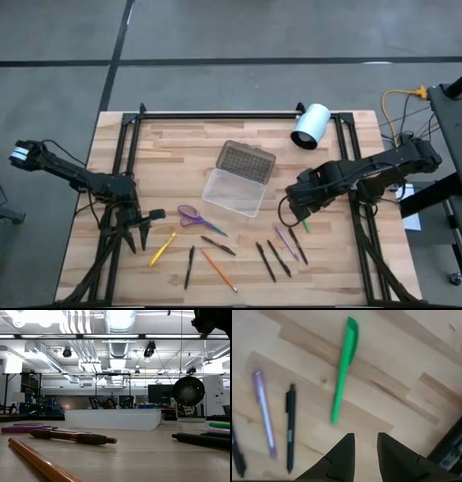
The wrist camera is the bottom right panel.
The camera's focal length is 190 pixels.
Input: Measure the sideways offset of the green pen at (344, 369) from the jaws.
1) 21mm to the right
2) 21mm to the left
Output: 2) 21mm to the left
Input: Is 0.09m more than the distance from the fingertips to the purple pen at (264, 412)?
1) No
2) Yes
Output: 1) No
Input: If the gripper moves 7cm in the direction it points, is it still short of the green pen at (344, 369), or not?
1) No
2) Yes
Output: 2) Yes
